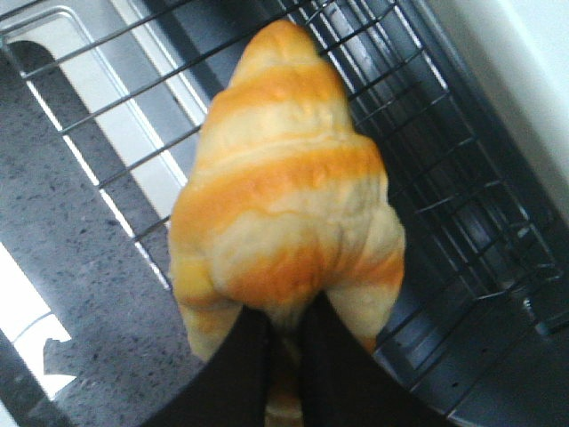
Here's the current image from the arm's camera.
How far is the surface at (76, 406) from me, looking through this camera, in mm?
206 millimetres
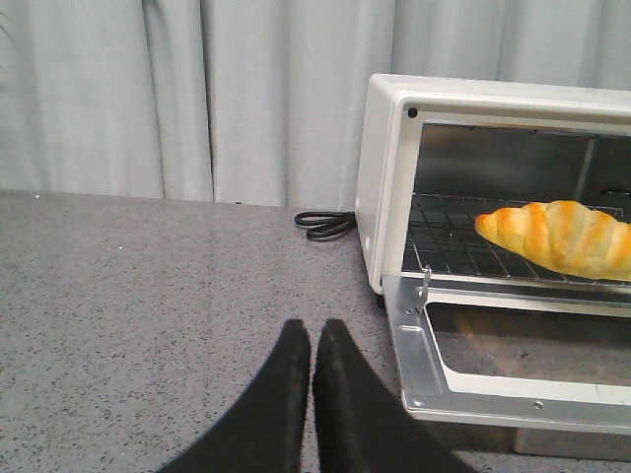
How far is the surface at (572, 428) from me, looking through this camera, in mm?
290 millimetres
